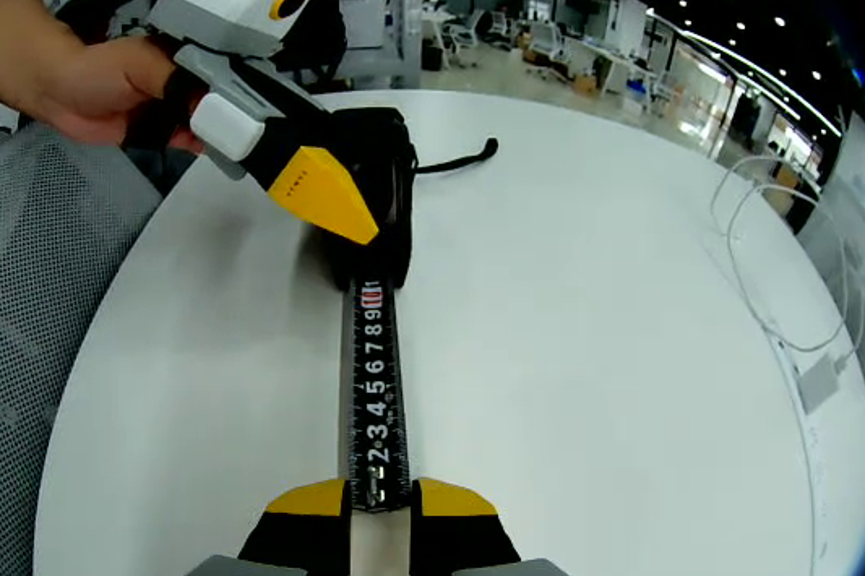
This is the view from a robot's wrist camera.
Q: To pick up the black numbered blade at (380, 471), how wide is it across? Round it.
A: Roughly 2 cm.
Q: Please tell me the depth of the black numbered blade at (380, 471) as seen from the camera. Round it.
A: 11 cm or so.
